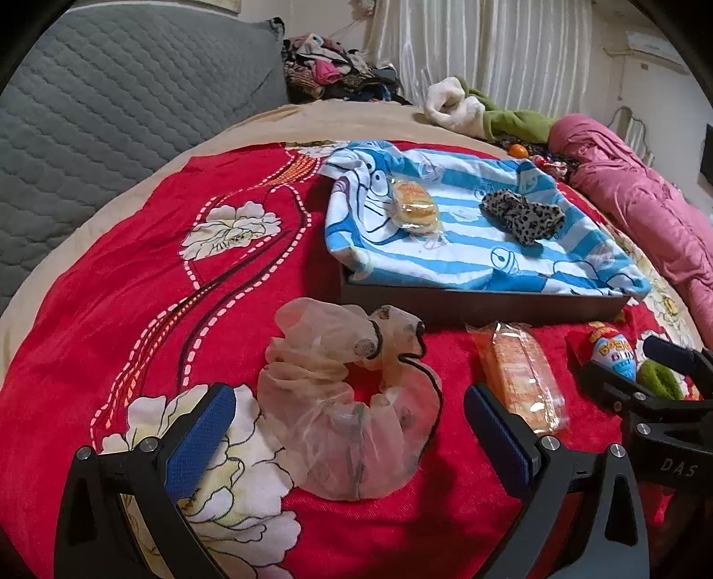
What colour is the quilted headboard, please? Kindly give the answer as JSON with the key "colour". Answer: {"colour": "grey"}
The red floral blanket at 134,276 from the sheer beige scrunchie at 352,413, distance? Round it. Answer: ~8in
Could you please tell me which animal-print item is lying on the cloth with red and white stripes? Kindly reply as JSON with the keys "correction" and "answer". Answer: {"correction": "The cloth's stripes are blue and white, not red and white.", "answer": "a leopard-print scrunchie"}
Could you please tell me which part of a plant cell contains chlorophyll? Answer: The chloroplast
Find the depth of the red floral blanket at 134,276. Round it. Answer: ~7in
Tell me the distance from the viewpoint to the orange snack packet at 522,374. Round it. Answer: ~5in
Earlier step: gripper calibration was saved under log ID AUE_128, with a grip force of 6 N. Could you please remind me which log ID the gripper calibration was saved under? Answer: Log ID AUE_128
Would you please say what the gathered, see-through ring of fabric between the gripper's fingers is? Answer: It is a sheer fabric scrunchie.
